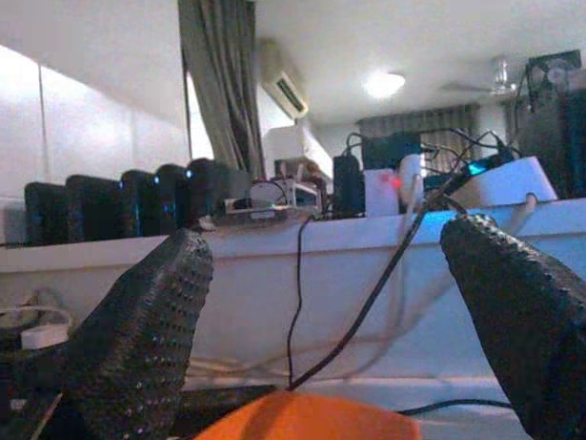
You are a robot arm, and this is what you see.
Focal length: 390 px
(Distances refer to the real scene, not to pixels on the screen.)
**How far apart, point to point, are pixel <192, 177> and pixel <380, 248>? A rough figure will do.**
293 millimetres

**Okay, pixel <579, 400> versus pixel <192, 177>: which one's closer to the camera?**
pixel <579, 400>

**Tell me the distance from the viewpoint to pixel <88, 181>. A rough figure will do.**
605 millimetres

**Depth to pixel <562, 181>, please. A rough figure will do.**
487 millimetres

**Answer this for the image: pixel <456, 268> closer to the camera than pixel <244, 408>?**
yes

**What depth would a depth sensor at the camera report for pixel <380, 248>? A rough figure will do.**
430 millimetres

**Measure how far pixel <88, 181> and pixel <562, 181> are from each other. A rough figure will do.**
679 millimetres

